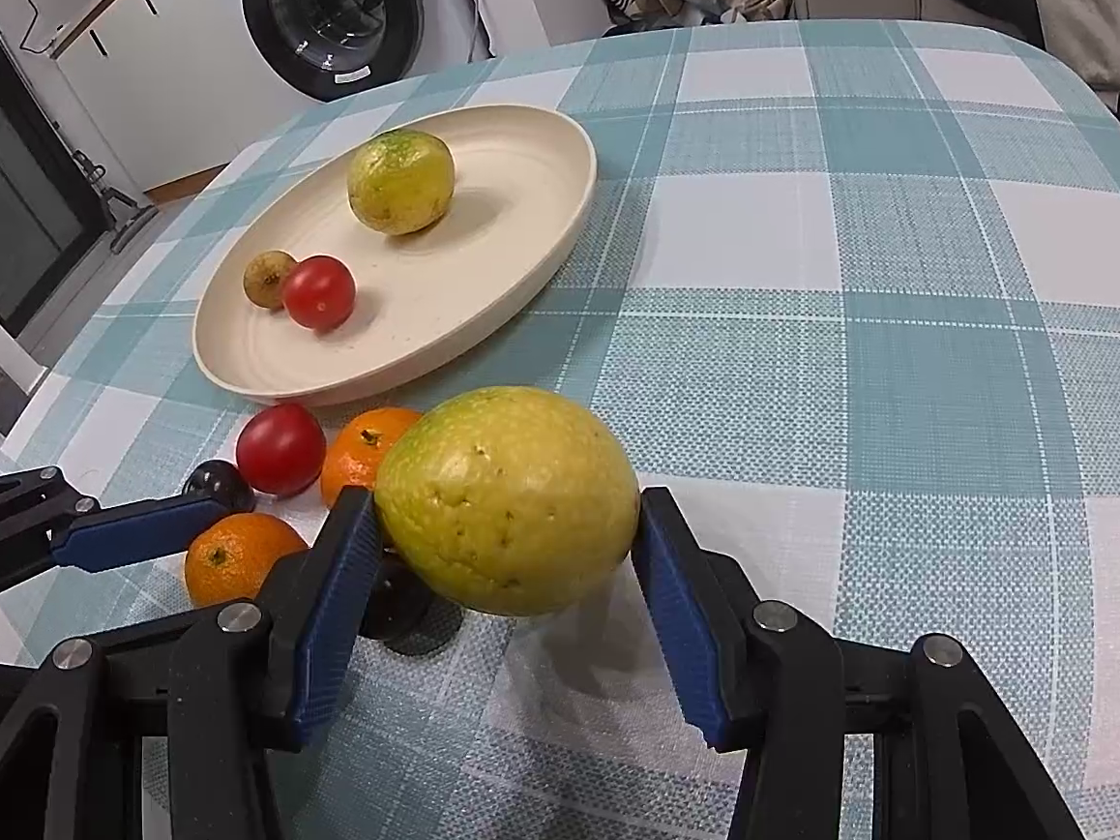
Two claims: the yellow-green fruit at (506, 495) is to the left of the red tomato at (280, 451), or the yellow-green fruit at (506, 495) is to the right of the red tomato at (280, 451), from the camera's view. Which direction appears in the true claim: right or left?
right
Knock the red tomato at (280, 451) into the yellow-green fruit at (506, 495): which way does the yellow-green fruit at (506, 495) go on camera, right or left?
right
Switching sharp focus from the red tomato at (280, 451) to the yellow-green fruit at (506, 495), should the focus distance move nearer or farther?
nearer
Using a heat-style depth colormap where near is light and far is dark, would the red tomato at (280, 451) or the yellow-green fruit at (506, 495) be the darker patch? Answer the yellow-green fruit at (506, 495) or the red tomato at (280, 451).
the red tomato
